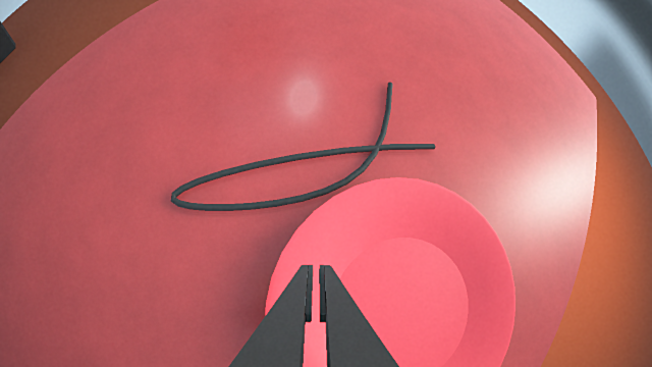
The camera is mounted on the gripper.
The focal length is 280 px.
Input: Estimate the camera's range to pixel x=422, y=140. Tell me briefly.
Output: The distance between the lens and pixel x=422, y=140 is 25.8 centimeters.
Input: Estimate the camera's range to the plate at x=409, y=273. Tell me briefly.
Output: The distance between the lens and the plate at x=409, y=273 is 20.5 centimeters.
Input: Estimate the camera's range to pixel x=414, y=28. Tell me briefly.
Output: The distance between the lens and pixel x=414, y=28 is 33.0 centimeters.
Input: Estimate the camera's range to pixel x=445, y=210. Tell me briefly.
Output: The distance between the lens and pixel x=445, y=210 is 21.9 centimeters.
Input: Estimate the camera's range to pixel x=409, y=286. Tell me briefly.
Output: The distance between the lens and pixel x=409, y=286 is 20.1 centimeters.
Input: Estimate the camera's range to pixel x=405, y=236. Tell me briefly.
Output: The distance between the lens and pixel x=405, y=236 is 21.6 centimeters.
